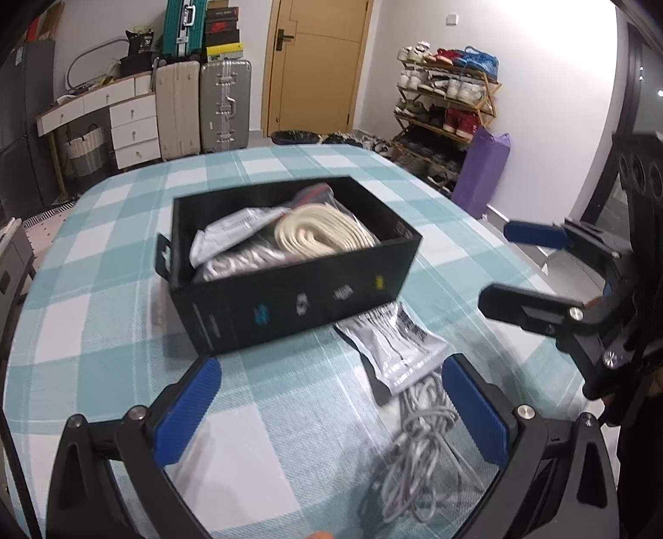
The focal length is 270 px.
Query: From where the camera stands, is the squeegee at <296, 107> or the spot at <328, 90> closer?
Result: Not in view
Query: Find a grey foil pouch. Give the pixel, then the depth in inches.
Result: <231, 234>, 7.3 inches
Query: Camera distance of the white printed pouch? Report lengths in inches. Just the number.
Result: 7.5
Query: Where in the image do you see the purple bag, and how far from the camera (in inches)?
Result: <480, 169>, 45.5 inches
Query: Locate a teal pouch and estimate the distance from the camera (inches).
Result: Not in frame
Query: What's the z-distance of the black box at <300, 303> from the camera? Report lengths in inches. Just the number.
Result: 6.9
Query: What's the spatial distance between the spot at <450, 390> and the spot at <388, 381>? Report lengths in inches. Just the number.
Result: 3.0
